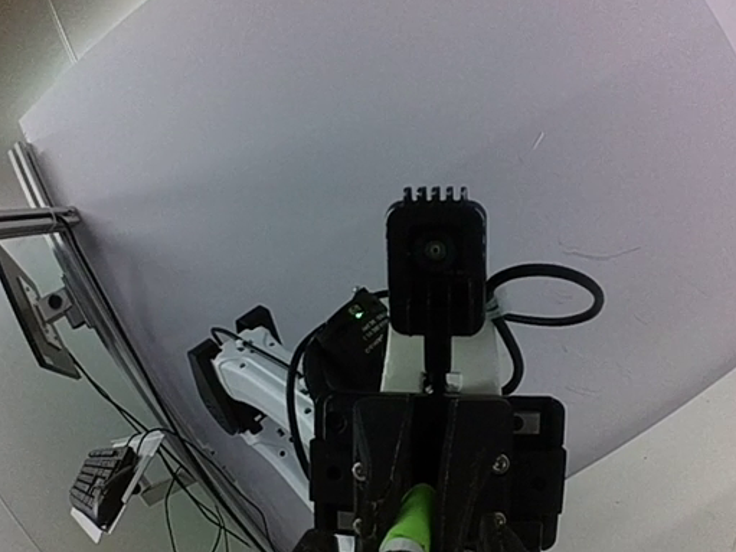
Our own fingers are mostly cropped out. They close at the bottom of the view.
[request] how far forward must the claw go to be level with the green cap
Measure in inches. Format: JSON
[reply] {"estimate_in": 0.5}
